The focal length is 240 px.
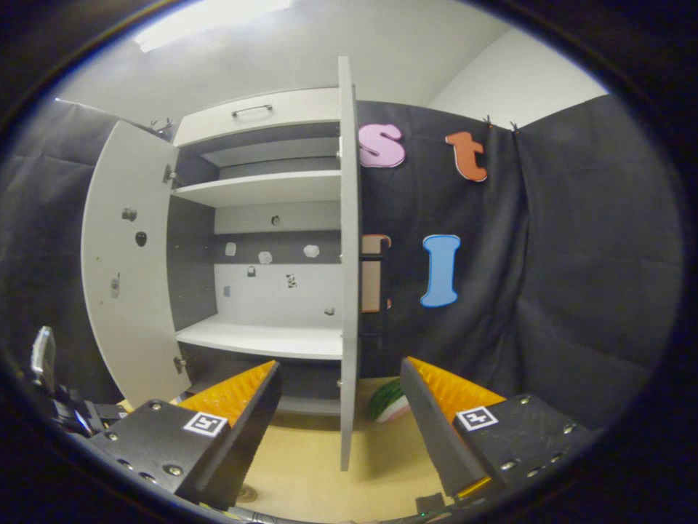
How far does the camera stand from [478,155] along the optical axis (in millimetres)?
813

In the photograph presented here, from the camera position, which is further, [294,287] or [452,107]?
[452,107]

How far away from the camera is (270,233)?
74.6 cm

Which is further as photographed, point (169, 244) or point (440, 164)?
point (440, 164)

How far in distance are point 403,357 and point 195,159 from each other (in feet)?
3.784

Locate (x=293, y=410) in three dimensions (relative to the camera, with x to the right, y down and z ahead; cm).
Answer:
(-16.9, 53.1, 57.9)

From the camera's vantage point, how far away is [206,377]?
578mm

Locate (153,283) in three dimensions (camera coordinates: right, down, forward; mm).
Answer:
(-464, 55, 407)

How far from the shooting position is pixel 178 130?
1.423 feet

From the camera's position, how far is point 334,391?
68.9 centimetres

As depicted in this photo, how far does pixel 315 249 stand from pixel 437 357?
74.4 centimetres

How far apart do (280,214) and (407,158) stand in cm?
53.9

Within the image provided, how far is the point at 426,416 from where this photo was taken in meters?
0.086

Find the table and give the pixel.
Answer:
[307, 473]

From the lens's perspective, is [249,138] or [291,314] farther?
[291,314]

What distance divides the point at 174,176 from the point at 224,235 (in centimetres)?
33.0

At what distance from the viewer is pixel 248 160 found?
0.685 metres

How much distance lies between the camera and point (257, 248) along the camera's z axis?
75.0 centimetres
